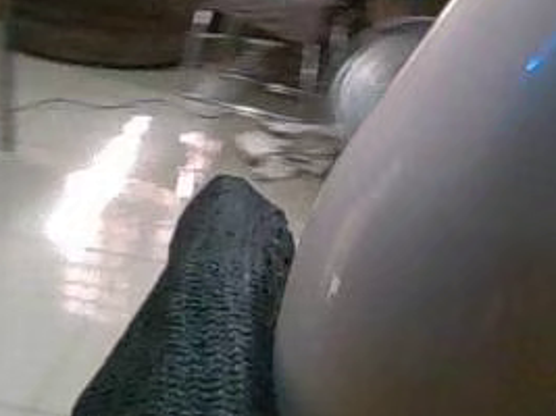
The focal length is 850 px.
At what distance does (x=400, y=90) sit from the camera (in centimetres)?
6.5

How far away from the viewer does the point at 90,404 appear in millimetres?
65

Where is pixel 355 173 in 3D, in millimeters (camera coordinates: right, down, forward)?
(6, -3, 64)

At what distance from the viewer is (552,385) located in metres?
0.060

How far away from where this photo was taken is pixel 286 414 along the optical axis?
6.5cm

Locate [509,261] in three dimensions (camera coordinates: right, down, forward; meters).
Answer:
(0.016, 0.004, 0.058)

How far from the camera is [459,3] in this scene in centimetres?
6.5

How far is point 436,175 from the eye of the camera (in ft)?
0.194

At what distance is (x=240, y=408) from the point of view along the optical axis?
0.061m

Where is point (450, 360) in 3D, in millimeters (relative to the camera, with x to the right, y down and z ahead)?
(12, 11, 59)

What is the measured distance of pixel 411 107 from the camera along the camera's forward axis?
6.3 cm

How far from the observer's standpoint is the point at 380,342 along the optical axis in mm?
60
